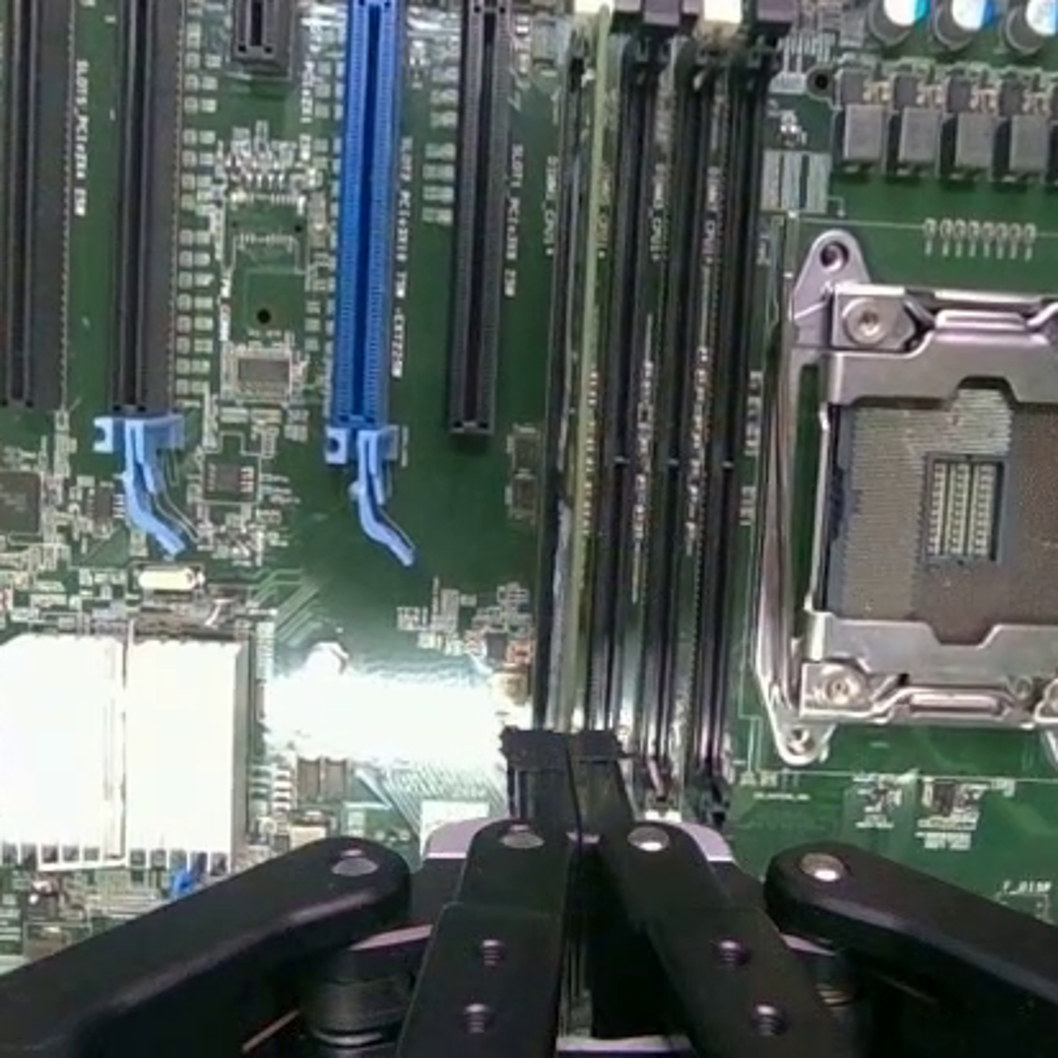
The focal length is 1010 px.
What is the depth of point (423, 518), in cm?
19.4
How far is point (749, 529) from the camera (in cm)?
19.4
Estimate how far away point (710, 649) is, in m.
0.195
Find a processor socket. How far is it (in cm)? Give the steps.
Location: (990, 585)
Opposite edges: (963, 723), (975, 295)
Apparent size = √((975 - 963)² + (723 - 295)²) = 428 px
Actual size ≈ 8.2 cm
Depth = focal length · actual size / apparent size = 1010 · 8.2 / 428 = 19.4 cm
